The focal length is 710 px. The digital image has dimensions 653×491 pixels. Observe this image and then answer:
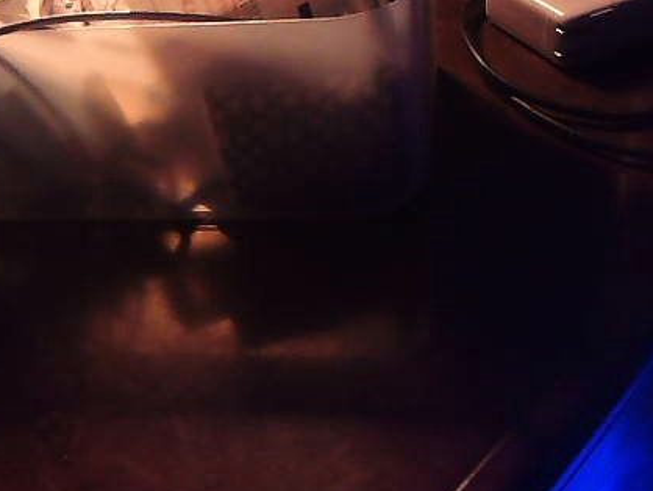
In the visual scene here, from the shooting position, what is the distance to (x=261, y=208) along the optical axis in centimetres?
29.0

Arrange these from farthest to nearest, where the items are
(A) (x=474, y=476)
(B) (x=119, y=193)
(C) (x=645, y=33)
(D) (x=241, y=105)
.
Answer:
(C) (x=645, y=33) > (B) (x=119, y=193) > (D) (x=241, y=105) > (A) (x=474, y=476)

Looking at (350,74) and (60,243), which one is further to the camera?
(60,243)

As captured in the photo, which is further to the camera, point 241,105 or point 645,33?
point 645,33

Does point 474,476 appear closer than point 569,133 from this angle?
Yes

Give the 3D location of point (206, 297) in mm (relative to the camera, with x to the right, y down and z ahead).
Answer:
(-44, 19, 266)

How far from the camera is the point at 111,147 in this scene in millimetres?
280

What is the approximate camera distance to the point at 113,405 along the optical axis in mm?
234

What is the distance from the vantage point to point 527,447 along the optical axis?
0.665 ft

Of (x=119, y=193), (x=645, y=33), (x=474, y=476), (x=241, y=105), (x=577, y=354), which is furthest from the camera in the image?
(x=645, y=33)

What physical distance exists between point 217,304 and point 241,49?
0.298 ft

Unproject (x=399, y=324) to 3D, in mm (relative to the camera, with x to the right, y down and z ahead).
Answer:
(25, 27, 243)

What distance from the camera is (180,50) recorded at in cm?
24.8

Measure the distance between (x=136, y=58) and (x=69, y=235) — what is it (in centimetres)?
9.2

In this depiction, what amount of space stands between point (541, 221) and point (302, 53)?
11.2 cm

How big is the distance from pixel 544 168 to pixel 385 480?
0.525ft

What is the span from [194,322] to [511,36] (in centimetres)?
24.0

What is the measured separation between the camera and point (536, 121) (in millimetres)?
324

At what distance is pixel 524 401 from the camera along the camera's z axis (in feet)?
0.704

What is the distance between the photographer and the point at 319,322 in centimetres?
24.9

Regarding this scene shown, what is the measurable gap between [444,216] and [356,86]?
0.222 feet

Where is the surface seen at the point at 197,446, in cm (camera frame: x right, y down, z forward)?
(-3.9, 6.1, 21.7)

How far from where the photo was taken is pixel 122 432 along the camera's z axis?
22.5 centimetres
